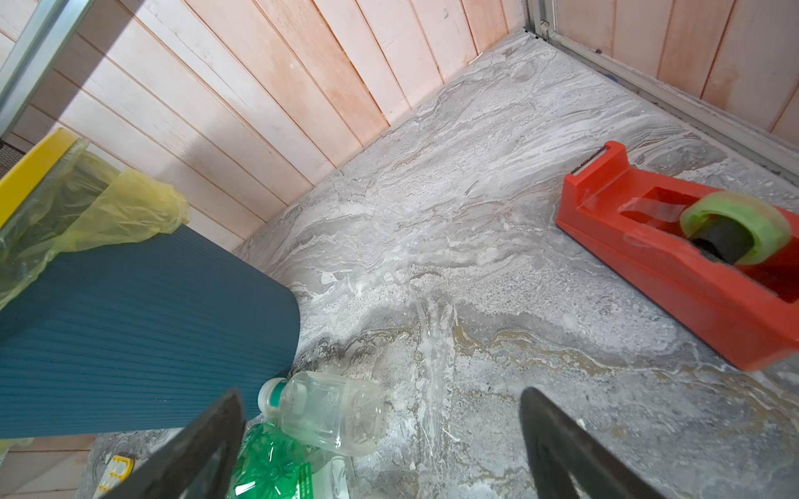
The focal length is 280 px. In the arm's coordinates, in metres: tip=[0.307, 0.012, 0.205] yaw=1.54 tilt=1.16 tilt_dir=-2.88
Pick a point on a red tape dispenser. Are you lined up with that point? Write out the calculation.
Red tape dispenser: at (674, 241)
Going straight down, the gripper lands at: (507, 429)
Error right in the picture: about 0.134 m
Error up in the picture: about 0.084 m
Picture right, in the arm's axes = (cos(yaw), sin(yaw)) = (cos(1.54), sin(1.54)) = (0.031, 1.000)
Picture up, in the arm's axes = (-sin(yaw), cos(yaw)) = (-1.000, 0.031)
Move = error right * picture right + error up * picture up = 0.134 * (0.031, 1.000) + 0.084 * (-1.000, 0.031) = (-0.080, 0.137) m
Target = tip + move = (0.307, 0.012) + (-0.080, 0.137) = (0.227, 0.149) m
Length of the move = sqrt((-0.080)^2 + 0.137^2) = 0.159 m
Lined up (within 0.02 m)? 0.159 >= 0.02, so no
